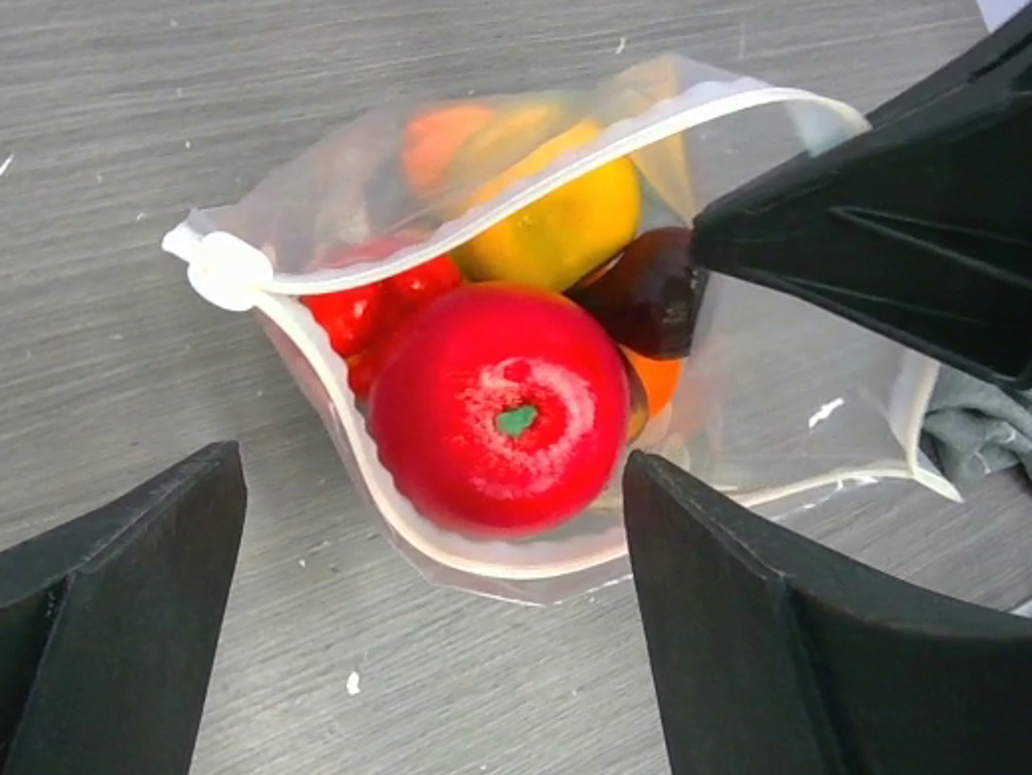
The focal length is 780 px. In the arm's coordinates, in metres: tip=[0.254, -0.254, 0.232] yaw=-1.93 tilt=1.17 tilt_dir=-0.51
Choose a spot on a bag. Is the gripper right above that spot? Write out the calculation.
Bag: at (772, 413)
Where the gripper would land: (272, 530)
Offset right in the picture ≈ 0.124 m
Offset up in the picture ≈ 0.028 m
Picture right, in the arm's axes = (cos(yaw), sin(yaw)) = (cos(-1.93), sin(-1.93)) = (-0.352, -0.936)
Picture up, in the arm's axes = (-sin(yaw), cos(yaw)) = (0.936, -0.352)
Move = offset right × picture right + offset up × picture up = 0.124 × (-0.352, -0.936) + 0.028 × (0.936, -0.352) = (-0.017, -0.126) m
New position = tip + move = (0.254, -0.254) + (-0.017, -0.126) = (0.237, -0.380) m
Length of the move = √((-0.017)² + (-0.126)²) = 0.127 m
Lined up (within 0.02 m)? 0.127 ≥ 0.02, so no
